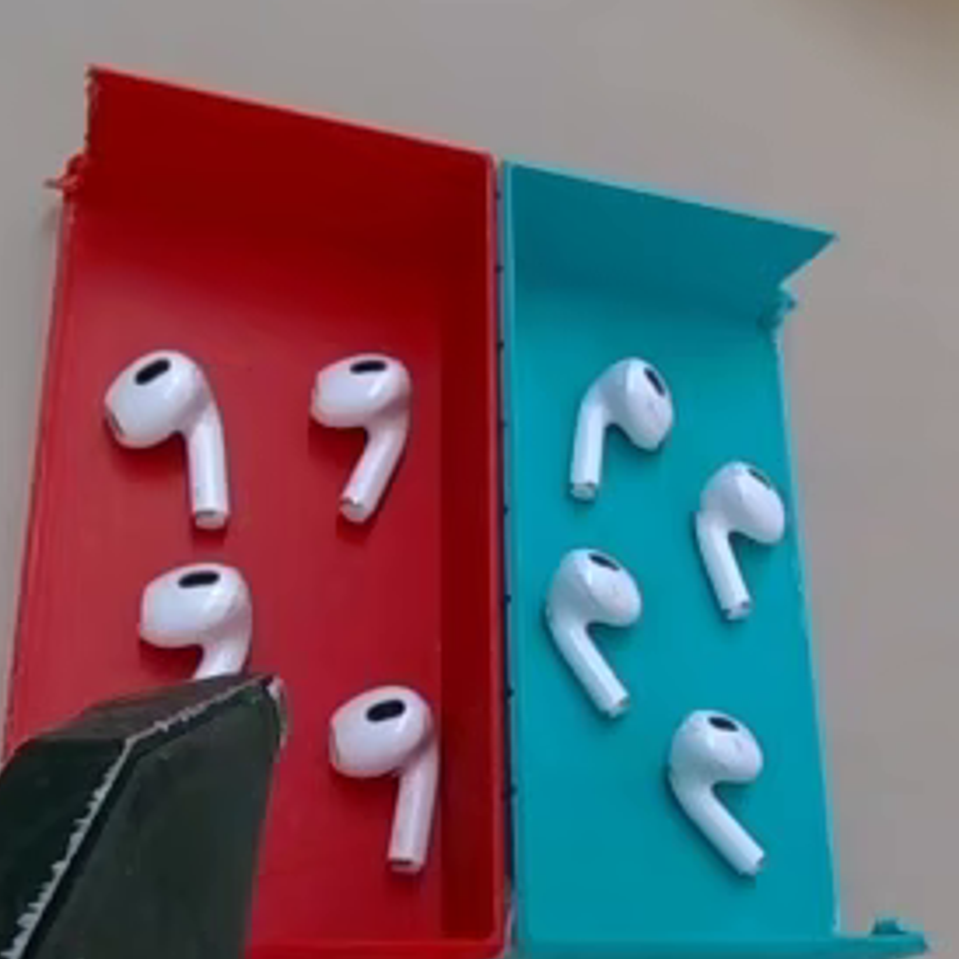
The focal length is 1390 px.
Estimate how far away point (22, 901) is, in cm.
6.5
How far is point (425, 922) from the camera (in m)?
0.230
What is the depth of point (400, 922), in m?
0.229
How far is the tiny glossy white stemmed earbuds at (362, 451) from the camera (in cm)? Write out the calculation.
Physical size: about 3.2 cm
Endpoints: (362, 355), (362, 523)
Size in the image = 523 - 355 = 168 px
Distance from the camera = focal length * physical size / size in the image = 1390 * 3.2 / 168 = 26.5 cm
